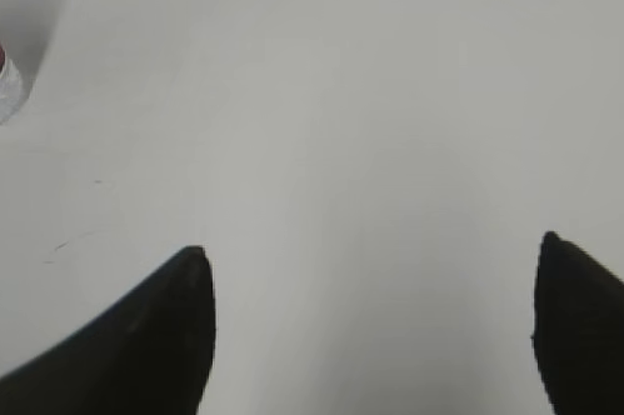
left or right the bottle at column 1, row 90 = left
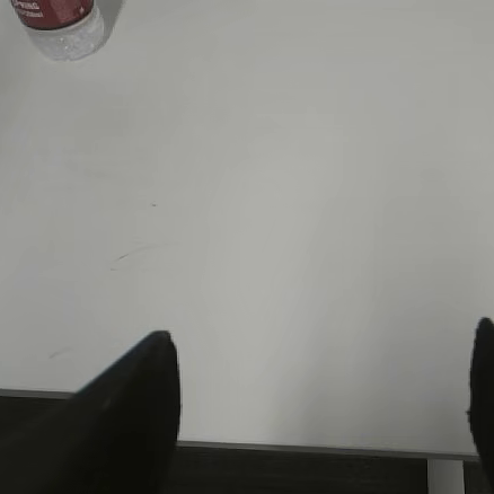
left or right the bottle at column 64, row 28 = left
